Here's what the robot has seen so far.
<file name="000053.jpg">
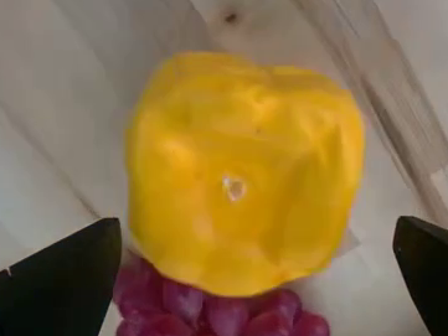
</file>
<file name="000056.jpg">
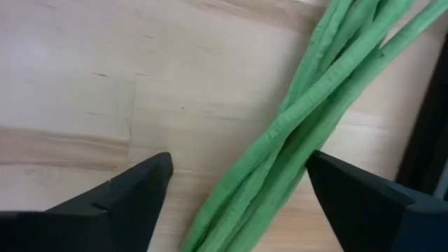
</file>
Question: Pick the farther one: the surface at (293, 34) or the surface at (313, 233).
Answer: surface at (313, 233)

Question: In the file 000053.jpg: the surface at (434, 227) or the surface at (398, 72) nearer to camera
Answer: surface at (434, 227)

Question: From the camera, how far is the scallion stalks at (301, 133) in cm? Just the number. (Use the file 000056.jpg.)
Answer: 11.1

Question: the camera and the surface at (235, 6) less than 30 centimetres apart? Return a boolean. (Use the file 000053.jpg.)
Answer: true

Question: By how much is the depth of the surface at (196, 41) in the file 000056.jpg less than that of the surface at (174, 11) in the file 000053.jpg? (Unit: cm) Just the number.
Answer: 6.0

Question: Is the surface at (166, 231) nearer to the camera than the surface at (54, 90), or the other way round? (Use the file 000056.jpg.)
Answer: surface at (54, 90)

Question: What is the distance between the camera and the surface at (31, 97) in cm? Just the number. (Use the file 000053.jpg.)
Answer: 16.5

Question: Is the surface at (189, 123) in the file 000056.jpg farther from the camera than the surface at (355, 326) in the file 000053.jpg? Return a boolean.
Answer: false

